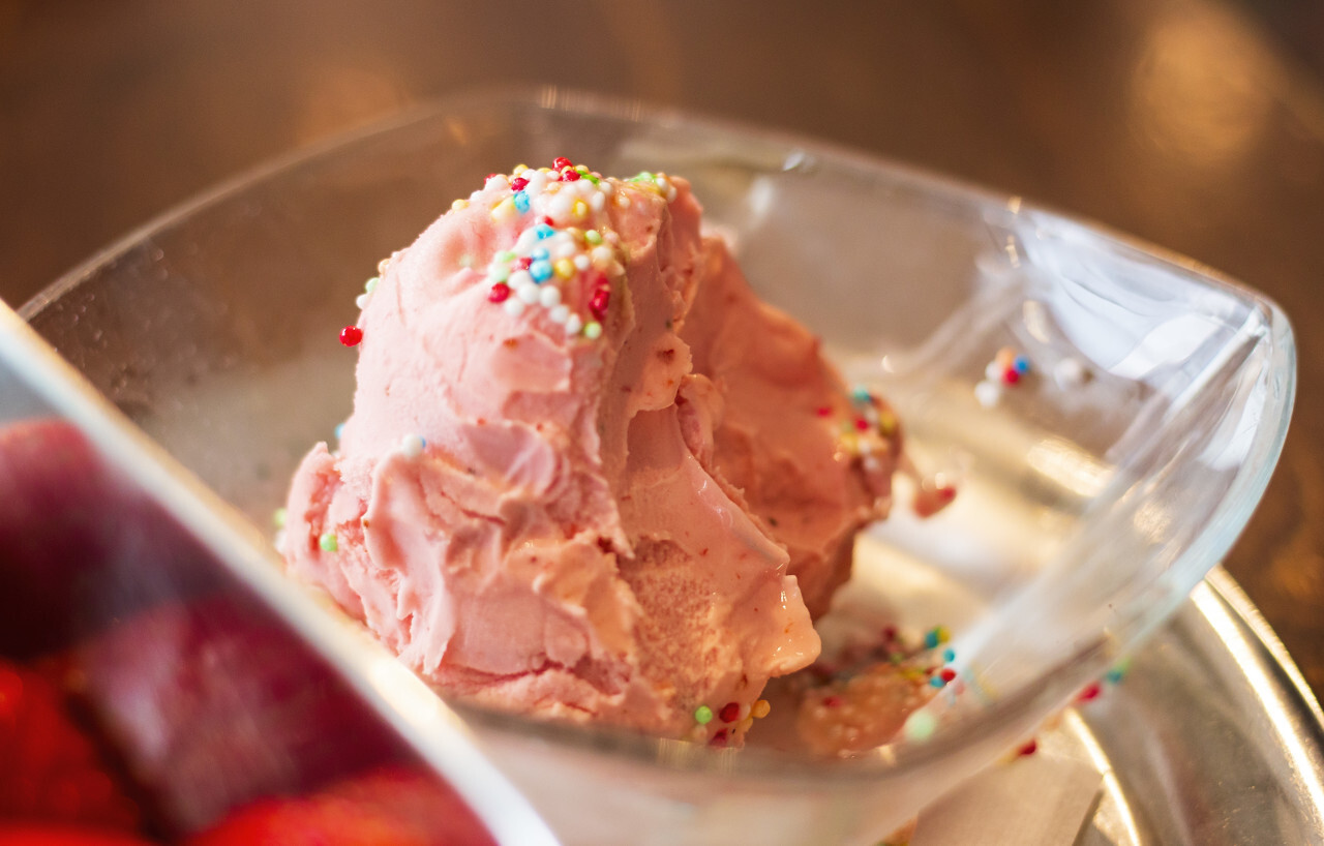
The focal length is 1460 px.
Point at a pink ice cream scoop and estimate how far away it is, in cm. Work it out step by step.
Location: (587, 461)
Edges: (381, 281), (814, 657)
Size in the image = sqrt((814 - 381)**2 + (657 - 281)**2) = 573 px
Real size ~ 4.9 cm
Distance = focal length * real size / size in the image = 1460 * 4.9 / 573 = 12.5 cm
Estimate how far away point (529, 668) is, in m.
0.123
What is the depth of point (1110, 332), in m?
0.165
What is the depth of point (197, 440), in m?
0.153
